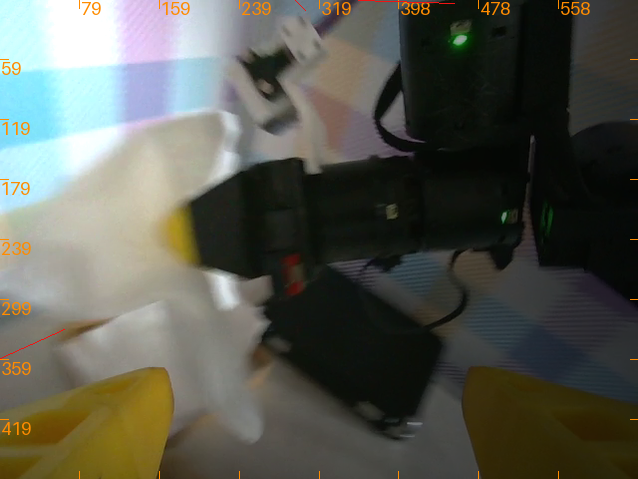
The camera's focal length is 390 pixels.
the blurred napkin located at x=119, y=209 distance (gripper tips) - 192 millimetres
